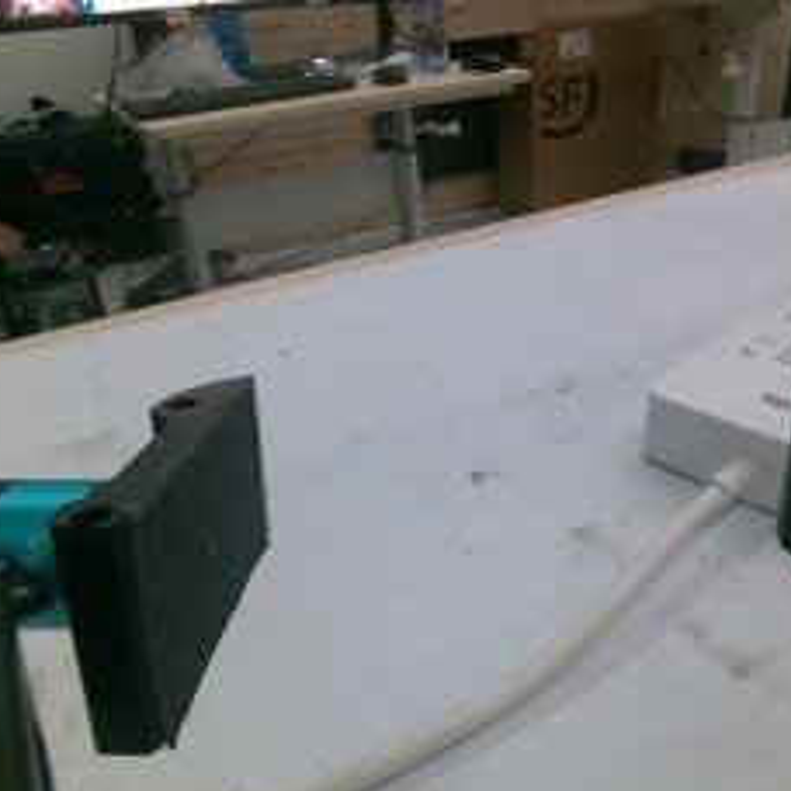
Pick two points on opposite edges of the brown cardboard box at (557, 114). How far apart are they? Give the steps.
Real size ≈ 56.3 cm
Endpoints: (501, 114), (657, 114)
Size in the image = 657 - 501 = 156 px
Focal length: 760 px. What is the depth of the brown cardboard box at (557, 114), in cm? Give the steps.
Depth = focal length * real size / size in the image = 760 * 56.3 / 156 = 274.3 cm
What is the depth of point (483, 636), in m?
0.22
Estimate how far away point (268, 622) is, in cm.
23.3
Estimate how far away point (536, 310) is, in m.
0.42
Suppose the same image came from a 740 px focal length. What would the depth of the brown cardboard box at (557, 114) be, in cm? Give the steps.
Depth = focal length * real size / size in the image = 740 * 56.3 / 156 = 267.1 cm
